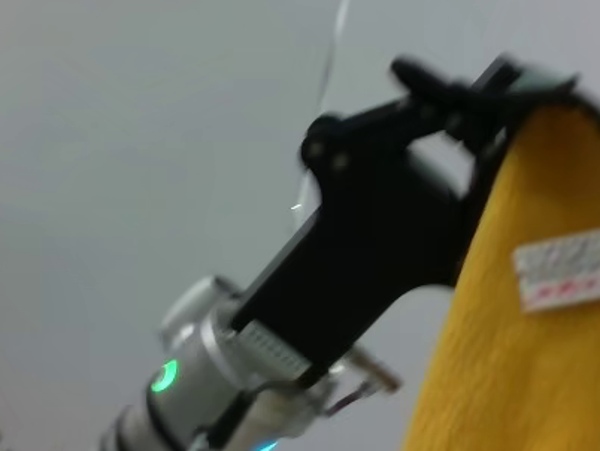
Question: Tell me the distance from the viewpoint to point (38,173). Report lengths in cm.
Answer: 72.0 cm

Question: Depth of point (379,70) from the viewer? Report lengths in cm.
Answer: 76.9 cm

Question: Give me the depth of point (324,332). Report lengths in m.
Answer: 0.391 m

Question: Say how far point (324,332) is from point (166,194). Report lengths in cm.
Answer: 37.3 cm

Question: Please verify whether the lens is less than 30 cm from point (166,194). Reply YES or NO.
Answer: NO

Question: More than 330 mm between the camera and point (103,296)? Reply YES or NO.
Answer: YES

